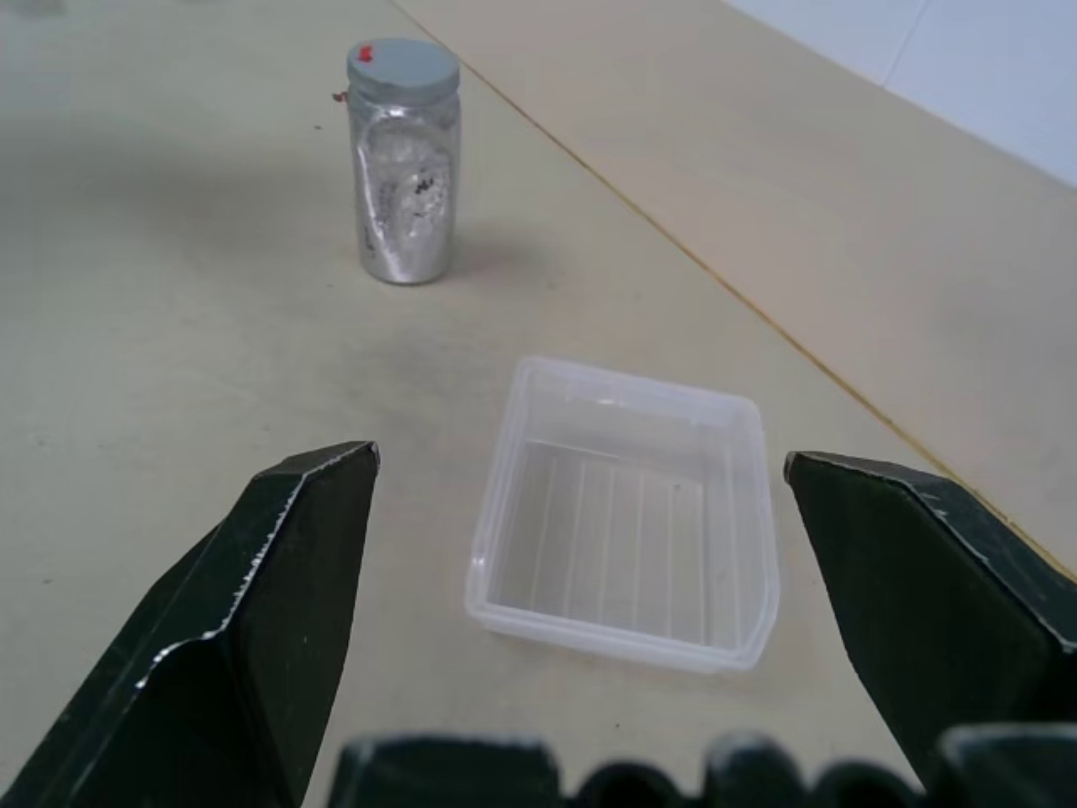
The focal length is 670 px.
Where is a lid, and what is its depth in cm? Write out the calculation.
Position in the image: (394, 71)
Opposite edges: (347, 71), (458, 71)
Size in the image = 458 − 347 = 111 px
Physical size ≈ 4.8 cm
Depth = focal length × physical size ÷ size in the image = 670 × 4.8 ÷ 111 = 29.0 cm
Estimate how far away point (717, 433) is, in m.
0.313
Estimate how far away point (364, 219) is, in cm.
33.1
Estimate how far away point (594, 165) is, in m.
0.466
